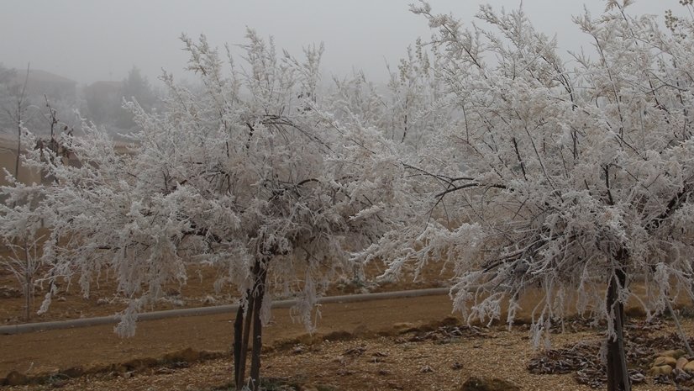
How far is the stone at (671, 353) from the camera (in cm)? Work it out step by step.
Opposite edges: (657, 355), (685, 353)
Physical size: about 38.2 cm
Size in the image = sqrt((685 - 657)^2 + (355 - 353)^2) = 28 px
Focal length: about 730 px
Depth = focal length * physical size / size in the image = 730 * 38.2 / 28 = 995.9 cm
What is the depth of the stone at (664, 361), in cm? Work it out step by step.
Opposite edges: (653, 361), (677, 361)
Physical size: about 29.9 cm
Size in the image = 677 - 653 = 24 px
Depth = focal length * physical size / size in the image = 730 * 29.9 / 24 = 909.5 cm
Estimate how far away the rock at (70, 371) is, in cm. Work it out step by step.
Opposite edges: (55, 375), (85, 370)
Physical size: about 41.6 cm
Size in the image = sqrt((85 - 55)^2 + (375 - 370)^2) = 30 px
Depth = focal length * physical size / size in the image = 730 * 41.6 / 30 = 1012.3 cm
